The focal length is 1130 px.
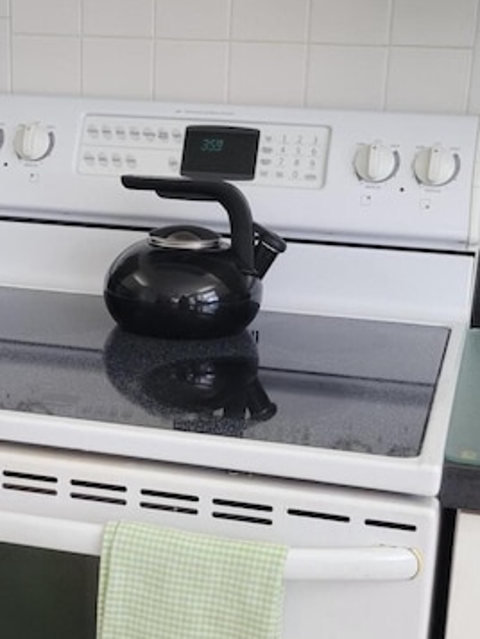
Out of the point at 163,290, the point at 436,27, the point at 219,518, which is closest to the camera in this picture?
the point at 219,518

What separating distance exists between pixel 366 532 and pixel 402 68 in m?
0.79

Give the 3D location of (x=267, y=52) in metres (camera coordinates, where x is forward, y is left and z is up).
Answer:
(1.61, -0.04, 0.38)

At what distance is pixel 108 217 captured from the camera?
1574mm

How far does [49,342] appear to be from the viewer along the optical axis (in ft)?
4.42

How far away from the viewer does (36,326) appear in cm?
142

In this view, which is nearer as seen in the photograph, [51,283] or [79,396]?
[79,396]

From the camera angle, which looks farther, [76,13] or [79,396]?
[76,13]

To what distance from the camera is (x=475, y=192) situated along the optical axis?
1.47 meters

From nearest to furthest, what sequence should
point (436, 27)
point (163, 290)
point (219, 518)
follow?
point (219, 518)
point (163, 290)
point (436, 27)

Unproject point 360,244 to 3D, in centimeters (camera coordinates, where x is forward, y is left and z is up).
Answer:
(151, -16, 10)

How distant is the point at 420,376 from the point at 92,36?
2.48 feet

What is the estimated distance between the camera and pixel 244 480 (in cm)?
102

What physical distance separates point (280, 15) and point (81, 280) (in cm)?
46

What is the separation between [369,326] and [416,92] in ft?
1.11

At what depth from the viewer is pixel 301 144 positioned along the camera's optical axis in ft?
5.03

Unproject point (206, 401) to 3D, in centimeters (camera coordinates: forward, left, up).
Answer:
(114, 3, -8)

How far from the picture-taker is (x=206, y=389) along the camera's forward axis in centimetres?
118

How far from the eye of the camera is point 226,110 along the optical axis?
1.57m

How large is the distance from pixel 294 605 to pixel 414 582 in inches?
4.4

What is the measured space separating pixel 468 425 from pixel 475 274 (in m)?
0.45

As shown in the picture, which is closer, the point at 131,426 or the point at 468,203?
the point at 131,426

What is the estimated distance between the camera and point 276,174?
1.53 meters
